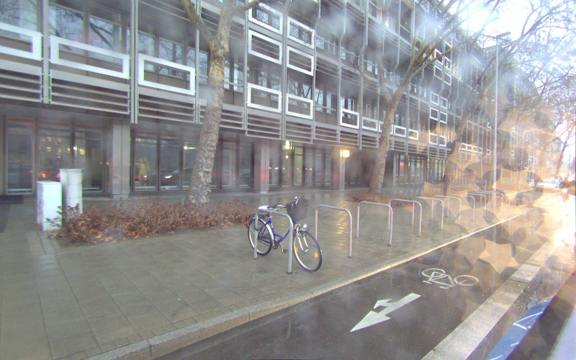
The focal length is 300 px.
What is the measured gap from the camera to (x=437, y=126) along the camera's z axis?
111ft

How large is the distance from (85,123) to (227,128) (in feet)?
20.6

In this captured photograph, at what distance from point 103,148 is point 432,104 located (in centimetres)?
2860

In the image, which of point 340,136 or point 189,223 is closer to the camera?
point 189,223

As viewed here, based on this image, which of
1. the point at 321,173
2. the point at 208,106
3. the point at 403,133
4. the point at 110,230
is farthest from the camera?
the point at 321,173

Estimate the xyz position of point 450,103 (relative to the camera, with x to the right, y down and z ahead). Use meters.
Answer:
(20.22, -8.58, 36.27)

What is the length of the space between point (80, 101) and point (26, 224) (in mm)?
5453

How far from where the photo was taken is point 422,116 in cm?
3135

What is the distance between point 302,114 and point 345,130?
166 inches

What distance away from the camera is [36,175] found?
12238 millimetres

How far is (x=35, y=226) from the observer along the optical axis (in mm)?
6720

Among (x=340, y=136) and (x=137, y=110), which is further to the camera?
(x=340, y=136)

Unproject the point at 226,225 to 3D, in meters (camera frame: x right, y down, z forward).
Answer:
(-1.48, 1.21, 7.67)

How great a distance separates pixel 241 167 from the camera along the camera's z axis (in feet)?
76.8

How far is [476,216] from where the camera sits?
1065cm

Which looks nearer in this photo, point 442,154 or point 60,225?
point 60,225

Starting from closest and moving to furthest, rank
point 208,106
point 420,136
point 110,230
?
point 110,230 < point 208,106 < point 420,136

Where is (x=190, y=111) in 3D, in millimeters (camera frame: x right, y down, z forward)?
(-4212, -2844, 13466)

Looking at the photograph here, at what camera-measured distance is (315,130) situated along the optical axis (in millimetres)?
17827

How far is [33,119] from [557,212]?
22.7 metres

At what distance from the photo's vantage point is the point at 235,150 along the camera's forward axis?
1906 cm

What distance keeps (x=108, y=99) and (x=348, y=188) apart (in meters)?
17.5

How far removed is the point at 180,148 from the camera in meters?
16.5
